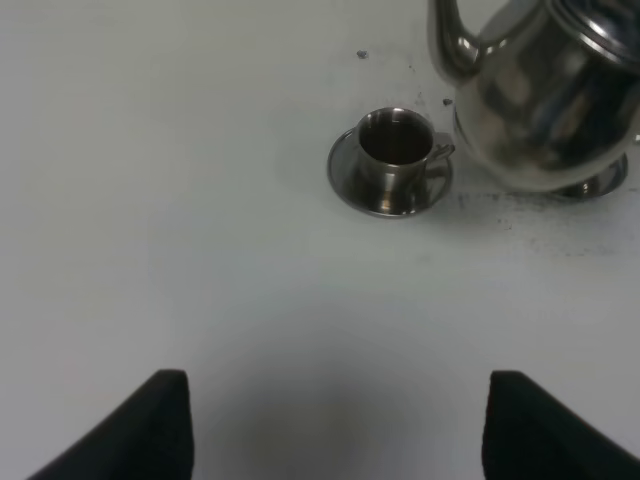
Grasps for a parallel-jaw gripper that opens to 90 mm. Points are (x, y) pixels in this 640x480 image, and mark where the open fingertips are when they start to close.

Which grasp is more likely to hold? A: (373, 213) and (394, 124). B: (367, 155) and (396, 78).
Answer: A

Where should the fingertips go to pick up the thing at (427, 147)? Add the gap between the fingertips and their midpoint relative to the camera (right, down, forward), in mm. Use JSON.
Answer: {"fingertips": [[331, 157], [451, 181]], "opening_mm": 88, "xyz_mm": [47, -54, 435]}

